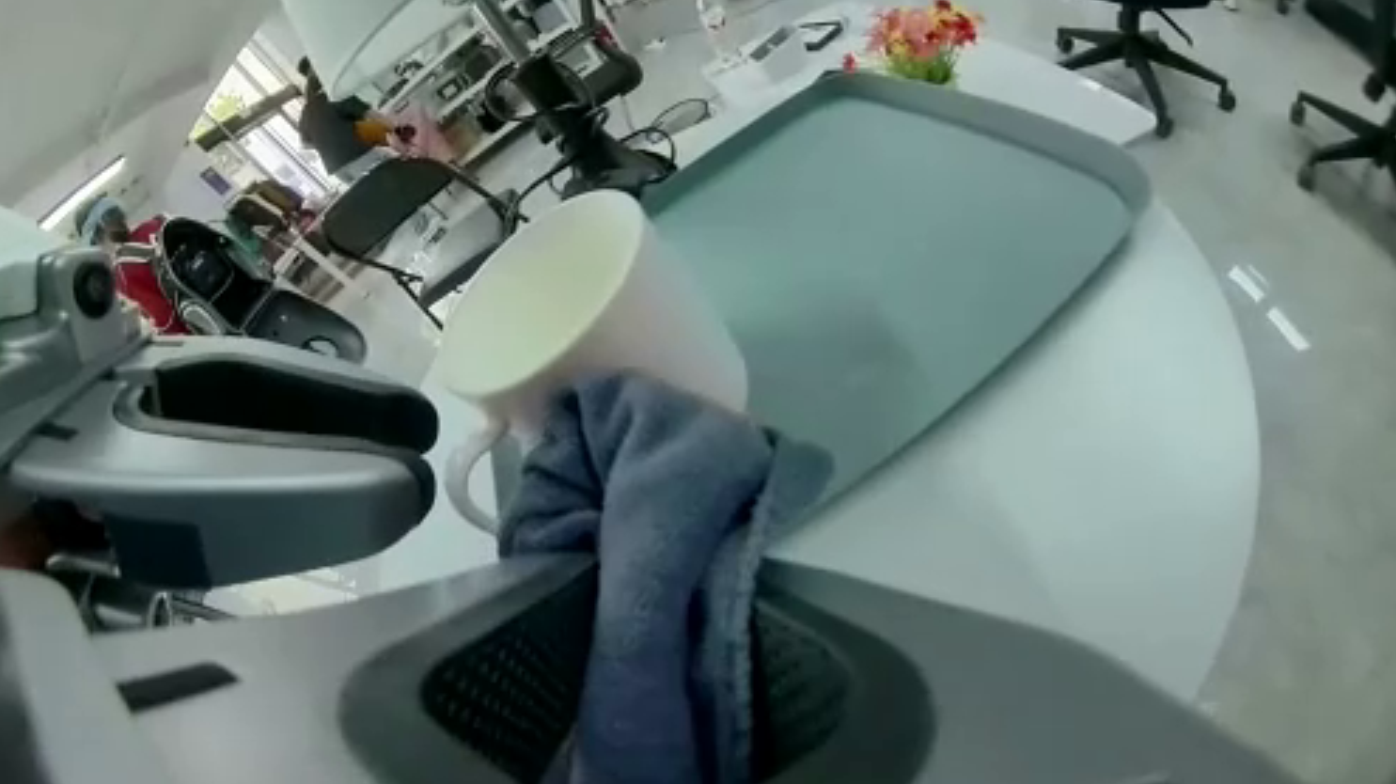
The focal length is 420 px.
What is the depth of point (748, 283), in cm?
21.5
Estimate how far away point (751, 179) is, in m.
0.273
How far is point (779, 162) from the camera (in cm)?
26.9
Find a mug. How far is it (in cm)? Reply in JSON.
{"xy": [582, 291], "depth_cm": 12.9}
